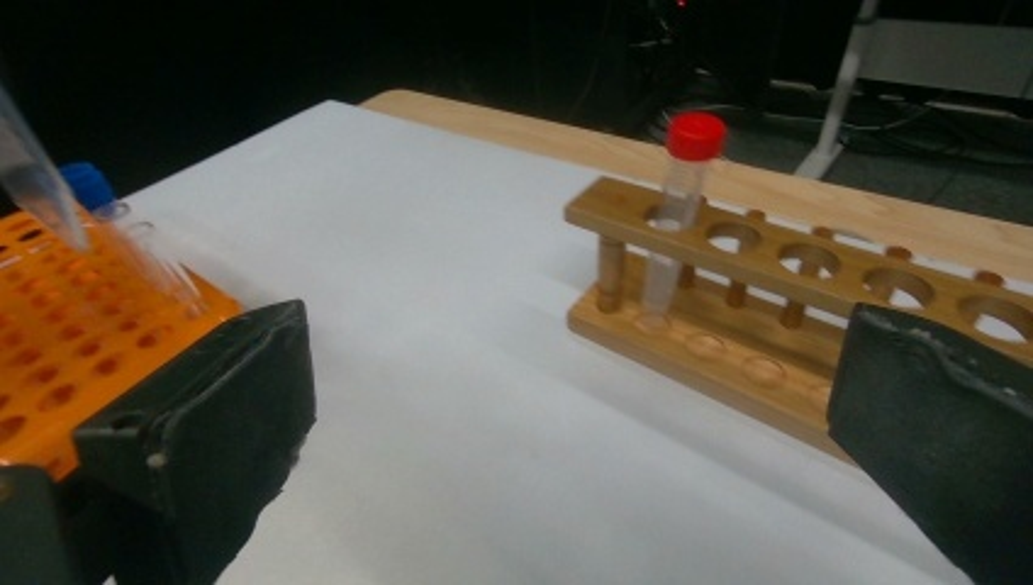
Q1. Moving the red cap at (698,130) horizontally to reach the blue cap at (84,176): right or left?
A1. left

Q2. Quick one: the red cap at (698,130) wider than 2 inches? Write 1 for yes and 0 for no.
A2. 0

